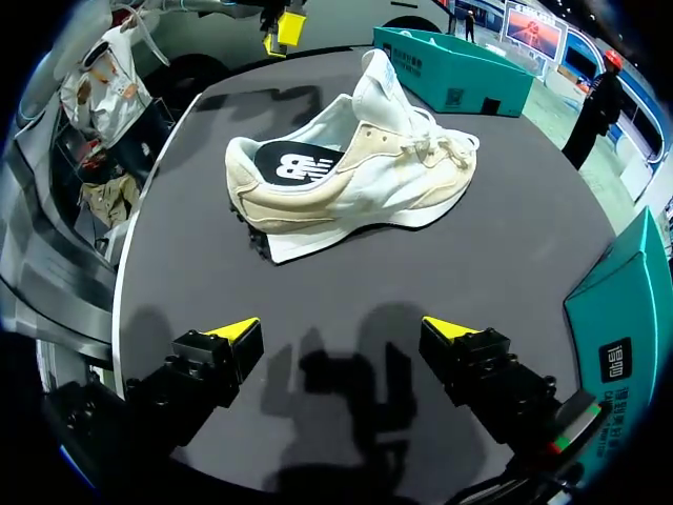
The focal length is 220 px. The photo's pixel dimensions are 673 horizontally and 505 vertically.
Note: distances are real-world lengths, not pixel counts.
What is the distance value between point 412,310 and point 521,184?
0.280 metres

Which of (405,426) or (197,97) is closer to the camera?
(405,426)

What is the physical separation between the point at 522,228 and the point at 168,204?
21.35 inches

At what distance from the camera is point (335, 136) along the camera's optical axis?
208 millimetres

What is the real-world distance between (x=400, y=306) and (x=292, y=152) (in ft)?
0.574

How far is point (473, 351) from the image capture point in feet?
0.210

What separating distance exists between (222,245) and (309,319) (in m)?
0.141

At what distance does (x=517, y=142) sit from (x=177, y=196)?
26.08 inches

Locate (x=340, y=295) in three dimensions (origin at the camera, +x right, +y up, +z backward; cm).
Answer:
(-0.1, -5.0, -20.7)

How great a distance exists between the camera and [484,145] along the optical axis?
309mm

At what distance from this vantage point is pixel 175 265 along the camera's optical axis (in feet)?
0.770

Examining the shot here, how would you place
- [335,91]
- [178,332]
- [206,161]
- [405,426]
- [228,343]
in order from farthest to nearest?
[335,91]
[206,161]
[178,332]
[405,426]
[228,343]

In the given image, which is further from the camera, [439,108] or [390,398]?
[439,108]

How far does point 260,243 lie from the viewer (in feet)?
0.749

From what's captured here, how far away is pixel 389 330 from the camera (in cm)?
18.6

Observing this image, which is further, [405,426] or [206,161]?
[206,161]

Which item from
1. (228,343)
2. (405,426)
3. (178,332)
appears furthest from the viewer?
(178,332)

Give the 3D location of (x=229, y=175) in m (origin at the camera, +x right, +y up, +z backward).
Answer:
(-0.087, 0.053, -0.154)

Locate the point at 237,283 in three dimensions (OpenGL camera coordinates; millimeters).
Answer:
(-112, -44, -219)

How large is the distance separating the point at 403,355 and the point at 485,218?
0.191 meters

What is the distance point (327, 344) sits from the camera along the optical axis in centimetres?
18.4

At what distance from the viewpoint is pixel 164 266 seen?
23.5 cm

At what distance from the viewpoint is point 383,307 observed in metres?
0.198
